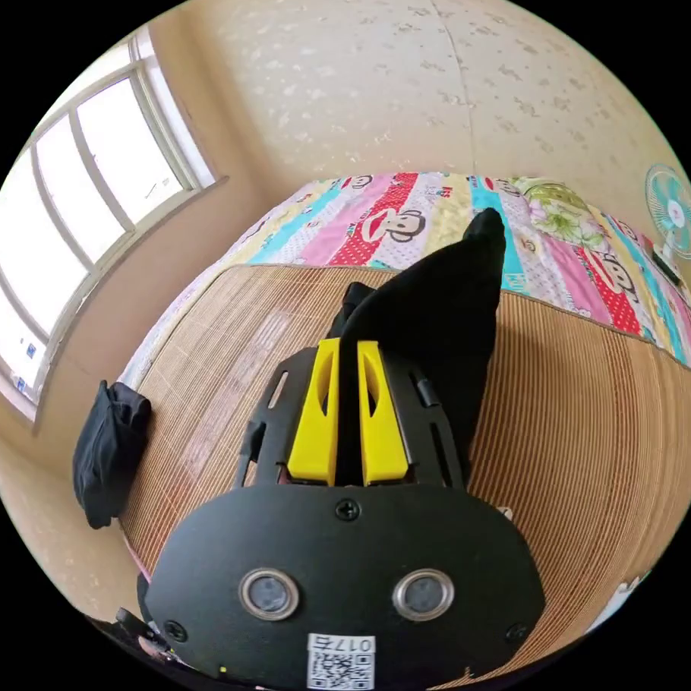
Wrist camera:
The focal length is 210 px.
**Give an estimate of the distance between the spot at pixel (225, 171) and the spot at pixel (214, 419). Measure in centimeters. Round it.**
About 138 cm apart.

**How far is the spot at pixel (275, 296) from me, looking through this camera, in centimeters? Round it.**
45 cm from the camera.

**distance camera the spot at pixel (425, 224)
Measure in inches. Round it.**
Around 18 in.

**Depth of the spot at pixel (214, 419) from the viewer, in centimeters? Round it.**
Roughly 32 cm.

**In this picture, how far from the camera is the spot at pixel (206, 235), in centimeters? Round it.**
Approximately 96 cm.

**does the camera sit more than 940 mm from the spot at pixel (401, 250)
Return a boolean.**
false

